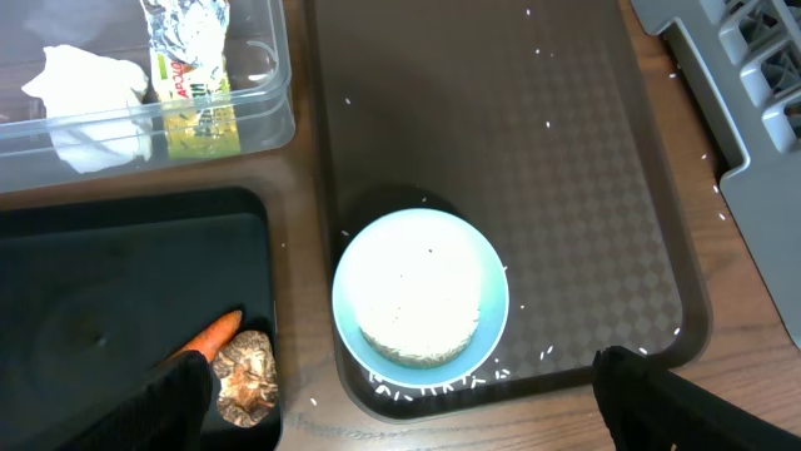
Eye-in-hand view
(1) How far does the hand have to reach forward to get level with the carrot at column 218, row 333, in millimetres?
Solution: 149 mm
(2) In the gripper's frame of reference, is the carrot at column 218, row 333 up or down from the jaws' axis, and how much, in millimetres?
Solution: 119 mm down
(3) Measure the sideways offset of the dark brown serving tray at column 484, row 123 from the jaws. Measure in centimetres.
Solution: 7.2 cm to the right
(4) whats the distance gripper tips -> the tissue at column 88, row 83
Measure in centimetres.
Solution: 36.0 cm
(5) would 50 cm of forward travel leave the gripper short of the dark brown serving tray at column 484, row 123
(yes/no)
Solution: no
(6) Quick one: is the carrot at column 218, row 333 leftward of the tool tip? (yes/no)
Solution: yes
